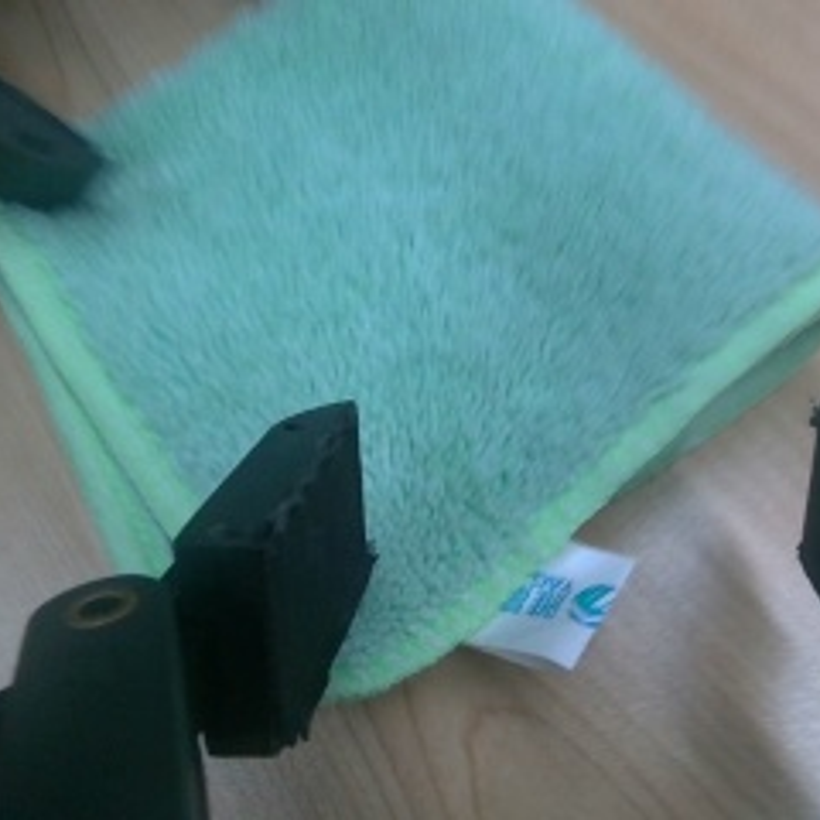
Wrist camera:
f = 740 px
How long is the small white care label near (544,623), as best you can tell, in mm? Approx. 24 mm.
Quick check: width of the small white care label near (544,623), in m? Approx. 0.013 m.
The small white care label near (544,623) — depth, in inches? Approx. 4.6 in.
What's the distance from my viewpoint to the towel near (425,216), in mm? Approx. 138 mm.
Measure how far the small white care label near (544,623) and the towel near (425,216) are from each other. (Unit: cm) Approx. 7.6 cm.
